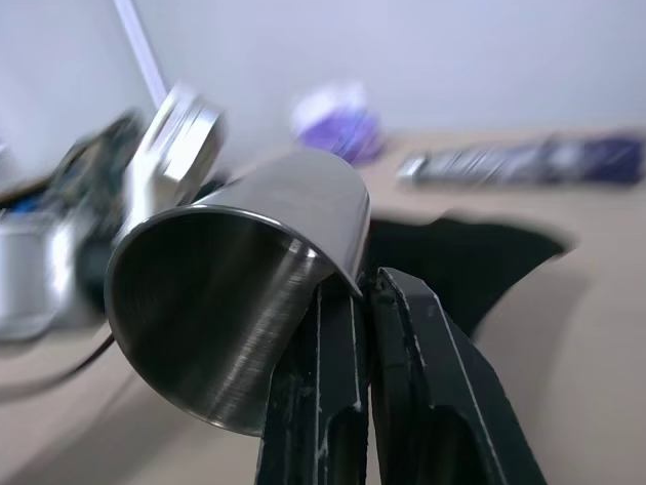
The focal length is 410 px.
Tell me the distance between the camera and the point at (x=221, y=317). (Unit: mm) Digits only.
=> 128
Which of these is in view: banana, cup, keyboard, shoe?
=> Cup
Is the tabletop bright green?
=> No, it's beige.
Could you tell me how far apart the point at (x=516, y=188) and the metal cup @ (x=241, y=302) really are? (Unit: mm) Digits only.
=> 376
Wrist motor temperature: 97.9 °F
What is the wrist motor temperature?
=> The wrist motor temperature is 97.9 °F.
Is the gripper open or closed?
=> Closed
depth from camera for the metal cup @ (x=241, y=302)
(Unit: mm) Digits only.
=> 136
